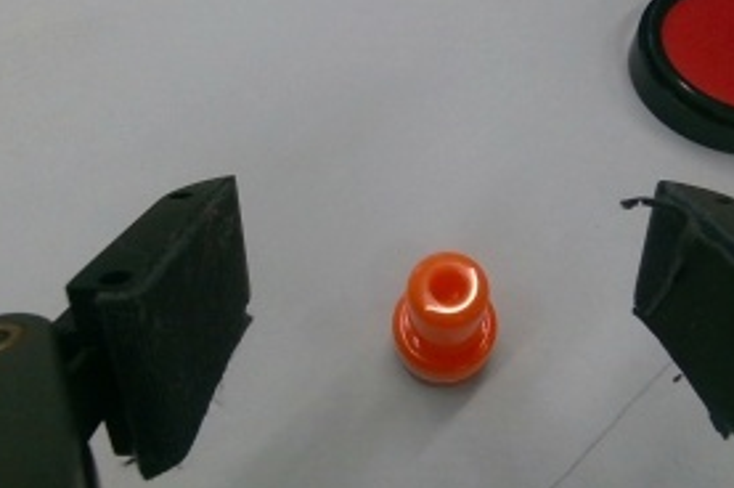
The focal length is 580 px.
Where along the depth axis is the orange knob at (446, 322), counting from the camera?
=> 4.8 inches
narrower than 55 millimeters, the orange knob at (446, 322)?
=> yes
